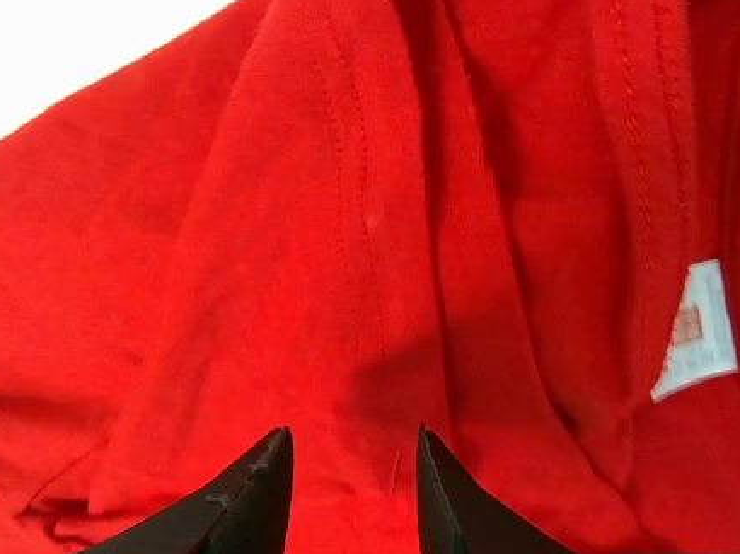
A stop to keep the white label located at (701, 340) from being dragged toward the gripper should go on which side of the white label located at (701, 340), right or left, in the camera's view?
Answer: Left.
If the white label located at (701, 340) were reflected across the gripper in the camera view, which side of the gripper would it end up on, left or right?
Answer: Left.
